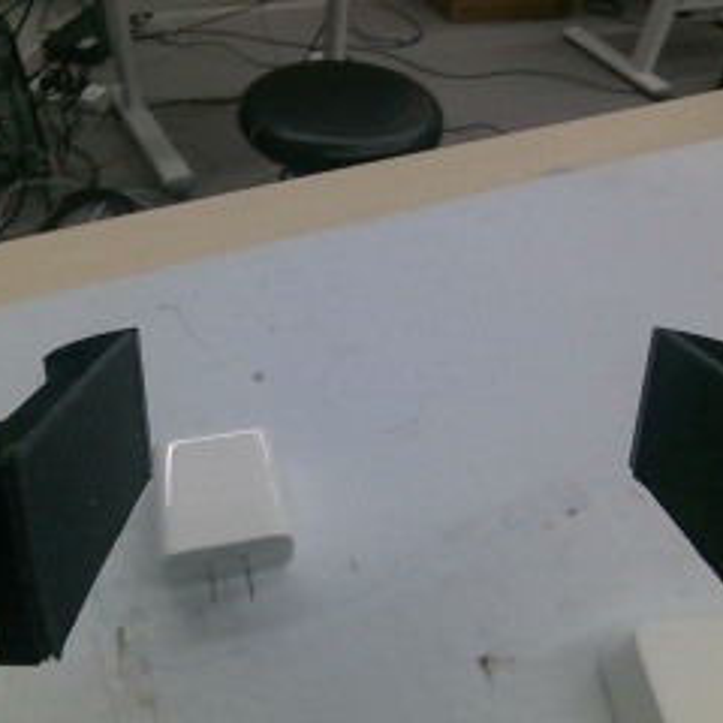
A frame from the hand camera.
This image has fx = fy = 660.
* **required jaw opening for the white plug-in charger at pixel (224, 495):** 0.045 meters.
